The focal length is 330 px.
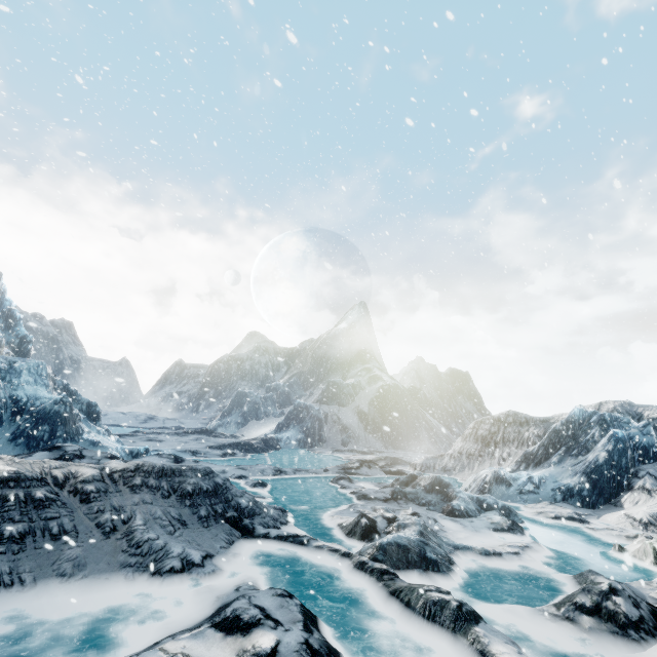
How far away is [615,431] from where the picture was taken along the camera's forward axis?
17.6 meters

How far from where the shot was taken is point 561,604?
5867 millimetres

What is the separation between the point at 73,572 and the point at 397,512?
8.89 metres

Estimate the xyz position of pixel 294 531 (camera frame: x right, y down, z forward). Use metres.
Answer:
(-0.95, 5.60, 9.08)

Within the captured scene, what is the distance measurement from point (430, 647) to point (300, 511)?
7.39 m

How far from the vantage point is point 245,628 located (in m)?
4.09

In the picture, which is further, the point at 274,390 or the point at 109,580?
the point at 274,390

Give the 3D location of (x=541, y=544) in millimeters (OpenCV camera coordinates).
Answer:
(6302, 6393, 9719)

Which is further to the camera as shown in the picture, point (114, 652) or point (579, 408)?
point (579, 408)

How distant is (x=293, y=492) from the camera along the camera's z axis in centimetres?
1552

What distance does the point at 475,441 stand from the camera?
26156 mm

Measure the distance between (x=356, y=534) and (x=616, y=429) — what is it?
1752cm

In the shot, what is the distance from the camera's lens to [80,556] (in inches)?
237

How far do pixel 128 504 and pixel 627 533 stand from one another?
15.4m

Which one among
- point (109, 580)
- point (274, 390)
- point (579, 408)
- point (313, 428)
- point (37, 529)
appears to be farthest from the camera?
point (274, 390)

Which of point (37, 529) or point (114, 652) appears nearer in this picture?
point (114, 652)

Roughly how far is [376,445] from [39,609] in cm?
4206

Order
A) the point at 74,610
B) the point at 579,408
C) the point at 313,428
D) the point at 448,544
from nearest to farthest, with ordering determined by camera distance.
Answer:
the point at 74,610 < the point at 448,544 < the point at 579,408 < the point at 313,428

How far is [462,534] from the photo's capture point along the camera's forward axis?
32.7ft

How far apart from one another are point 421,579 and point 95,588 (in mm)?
5963

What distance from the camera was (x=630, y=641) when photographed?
5039 millimetres

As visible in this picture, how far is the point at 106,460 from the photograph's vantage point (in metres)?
14.1

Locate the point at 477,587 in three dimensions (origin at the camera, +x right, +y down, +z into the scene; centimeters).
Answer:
(322, 559, 709)
